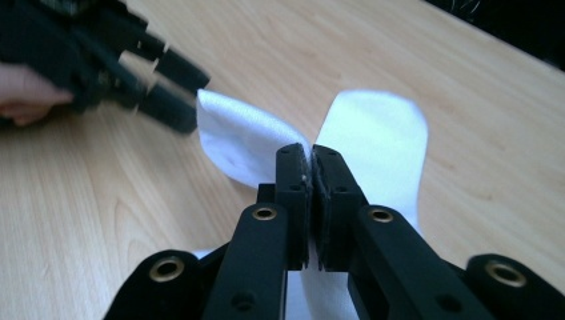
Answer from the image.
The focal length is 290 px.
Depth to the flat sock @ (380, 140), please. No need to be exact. 24 centimeters
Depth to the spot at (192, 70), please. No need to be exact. 23 centimeters
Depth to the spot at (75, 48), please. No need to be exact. 15 centimeters
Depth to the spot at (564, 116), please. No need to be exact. 28 centimeters
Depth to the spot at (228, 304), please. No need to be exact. 5 centimeters
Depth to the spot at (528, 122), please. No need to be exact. 27 centimeters
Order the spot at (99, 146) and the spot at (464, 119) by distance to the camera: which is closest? the spot at (99, 146)
